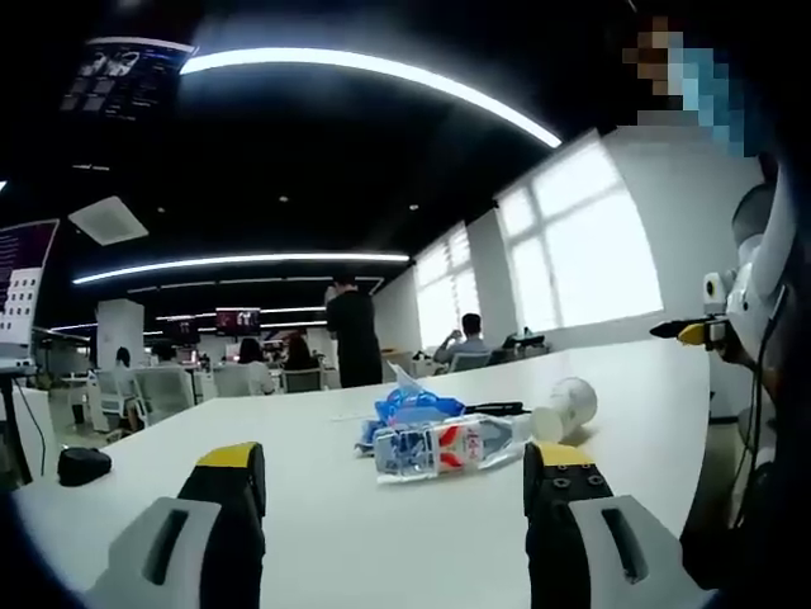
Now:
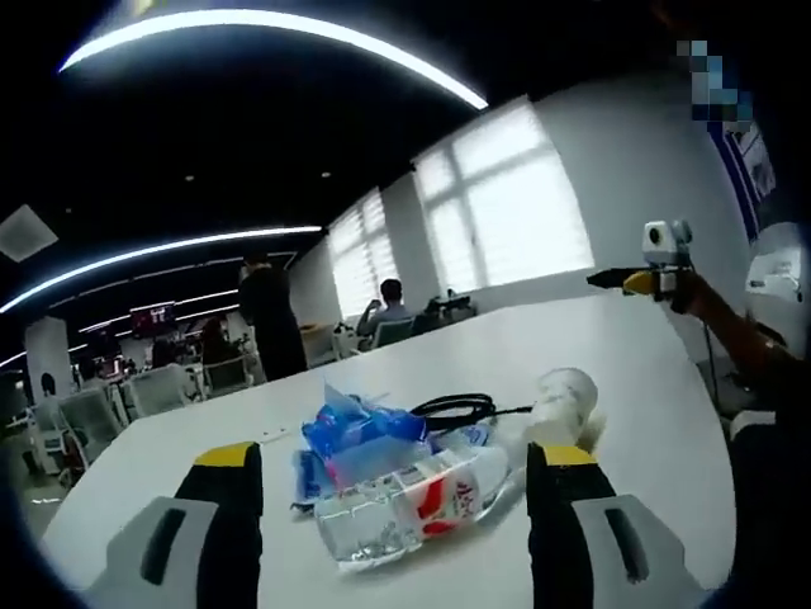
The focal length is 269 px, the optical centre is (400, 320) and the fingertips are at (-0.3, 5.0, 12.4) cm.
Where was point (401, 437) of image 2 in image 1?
[445, 412]
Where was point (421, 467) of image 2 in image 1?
[449, 420]
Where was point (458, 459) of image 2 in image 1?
[474, 417]
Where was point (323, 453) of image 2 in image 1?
[388, 415]
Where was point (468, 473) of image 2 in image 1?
[477, 425]
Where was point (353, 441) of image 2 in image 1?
[410, 404]
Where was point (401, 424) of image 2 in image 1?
[446, 403]
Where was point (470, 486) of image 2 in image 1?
[477, 433]
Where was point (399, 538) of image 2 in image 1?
[423, 461]
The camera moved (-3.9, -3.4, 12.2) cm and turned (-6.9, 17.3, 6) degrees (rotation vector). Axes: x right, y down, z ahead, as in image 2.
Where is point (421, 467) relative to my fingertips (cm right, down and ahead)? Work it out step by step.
In image 1: (449, 420)
Lens distortion: too large to triangulate
Depth by eye: about 17.5 cm
Right of the camera: about 1.5 cm
Down from the camera: about 10.7 cm
Offset = (right, down, depth) - fingertips = (1.5, 10.7, 17.5) - (-0.3, 5.0, 12.4) = (1.8, 5.7, 5.1) cm
Between the fingers? no
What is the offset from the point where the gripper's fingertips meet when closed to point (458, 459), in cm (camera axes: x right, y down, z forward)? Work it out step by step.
In image 1: (474, 417)
Lens distortion: too large to triangulate
Depth by eye: about 17.5 cm
Right of the camera: about 4.2 cm
Down from the camera: about 10.2 cm
Offset = (right, down, depth) - fingertips = (4.2, 10.2, 17.5) - (-0.3, 5.0, 12.4) = (4.5, 5.2, 5.1) cm
Between the fingers? no
